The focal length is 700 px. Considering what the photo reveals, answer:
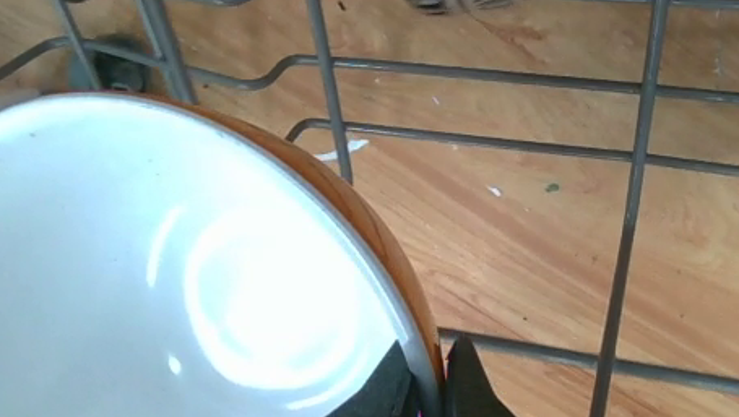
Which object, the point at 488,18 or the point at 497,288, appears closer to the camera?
the point at 488,18

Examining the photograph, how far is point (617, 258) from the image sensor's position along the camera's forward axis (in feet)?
0.932

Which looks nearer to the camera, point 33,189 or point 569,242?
point 33,189

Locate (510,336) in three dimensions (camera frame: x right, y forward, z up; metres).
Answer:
(0.072, 0.346, -0.065)

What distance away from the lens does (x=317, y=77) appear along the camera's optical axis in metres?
0.294

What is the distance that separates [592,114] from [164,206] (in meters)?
0.160

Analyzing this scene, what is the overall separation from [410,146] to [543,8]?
84 mm

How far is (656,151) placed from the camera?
9.98 inches

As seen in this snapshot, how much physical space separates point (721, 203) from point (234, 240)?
0.188m

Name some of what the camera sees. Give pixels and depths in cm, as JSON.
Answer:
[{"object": "orange bowl", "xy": [156, 294], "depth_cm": 17.8}]

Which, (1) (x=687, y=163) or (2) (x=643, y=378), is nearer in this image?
(1) (x=687, y=163)

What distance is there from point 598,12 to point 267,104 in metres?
0.147

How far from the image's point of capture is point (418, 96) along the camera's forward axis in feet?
0.921

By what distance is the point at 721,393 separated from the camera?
1.033ft

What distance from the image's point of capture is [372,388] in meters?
0.110

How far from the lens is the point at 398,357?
0.125 m

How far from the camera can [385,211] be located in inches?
12.82

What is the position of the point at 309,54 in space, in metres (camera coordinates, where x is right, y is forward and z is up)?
(-0.023, 0.289, 0.061)
